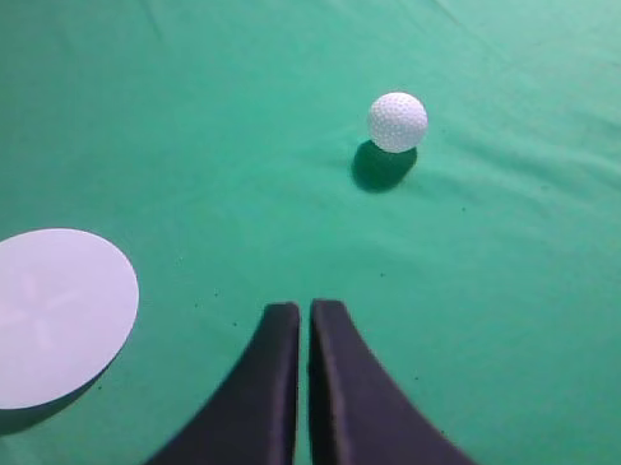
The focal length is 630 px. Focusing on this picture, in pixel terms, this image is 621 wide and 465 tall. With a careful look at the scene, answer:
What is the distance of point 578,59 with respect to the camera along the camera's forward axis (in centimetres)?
46.1

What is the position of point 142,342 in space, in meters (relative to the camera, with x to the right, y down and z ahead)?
(-0.097, 0.063, 0.367)

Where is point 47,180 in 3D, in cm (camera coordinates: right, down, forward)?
(-19.0, -3.8, 45.1)

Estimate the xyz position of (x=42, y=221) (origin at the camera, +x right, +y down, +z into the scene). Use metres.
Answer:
(-0.184, -0.008, 0.429)

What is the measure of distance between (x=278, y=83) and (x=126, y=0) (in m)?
0.202

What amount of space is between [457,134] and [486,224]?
78 mm

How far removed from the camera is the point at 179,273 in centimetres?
39.2

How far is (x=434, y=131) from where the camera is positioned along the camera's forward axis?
0.436 meters

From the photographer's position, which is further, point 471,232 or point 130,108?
point 130,108

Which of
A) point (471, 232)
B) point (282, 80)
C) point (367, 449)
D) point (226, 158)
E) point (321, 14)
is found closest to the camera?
point (367, 449)

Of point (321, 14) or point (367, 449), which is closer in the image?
point (367, 449)

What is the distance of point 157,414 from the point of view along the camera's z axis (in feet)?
1.120

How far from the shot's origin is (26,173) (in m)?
0.458

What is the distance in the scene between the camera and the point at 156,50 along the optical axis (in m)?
0.528

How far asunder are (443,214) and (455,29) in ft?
0.612

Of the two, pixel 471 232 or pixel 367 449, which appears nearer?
pixel 367 449

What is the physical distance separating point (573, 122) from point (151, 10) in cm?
37.5

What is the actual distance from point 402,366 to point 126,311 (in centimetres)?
16.3

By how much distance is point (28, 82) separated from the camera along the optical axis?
521 millimetres

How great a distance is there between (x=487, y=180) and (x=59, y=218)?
0.288 m

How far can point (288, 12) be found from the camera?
539mm

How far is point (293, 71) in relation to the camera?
1.610ft

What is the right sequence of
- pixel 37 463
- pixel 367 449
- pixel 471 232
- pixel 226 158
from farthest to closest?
pixel 226 158
pixel 471 232
pixel 37 463
pixel 367 449
